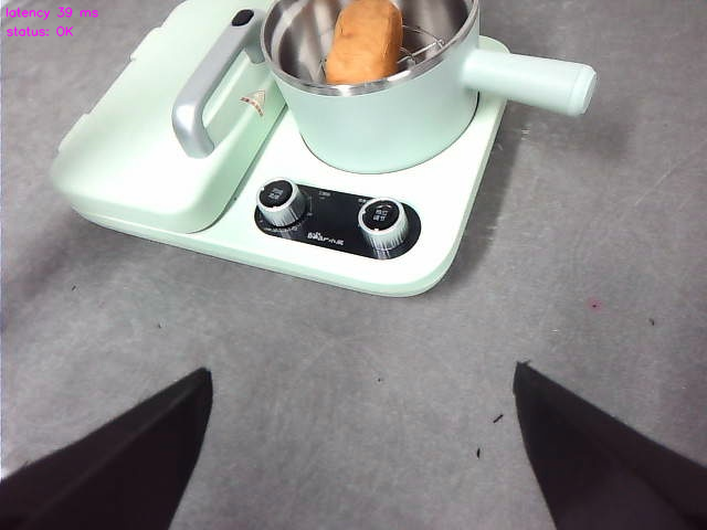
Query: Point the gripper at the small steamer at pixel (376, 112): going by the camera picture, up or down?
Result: up
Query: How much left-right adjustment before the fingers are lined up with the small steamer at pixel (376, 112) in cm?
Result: right 1 centimetre
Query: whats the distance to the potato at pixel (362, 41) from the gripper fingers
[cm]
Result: 30 centimetres
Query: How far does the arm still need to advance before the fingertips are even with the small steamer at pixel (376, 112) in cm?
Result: 25 centimetres
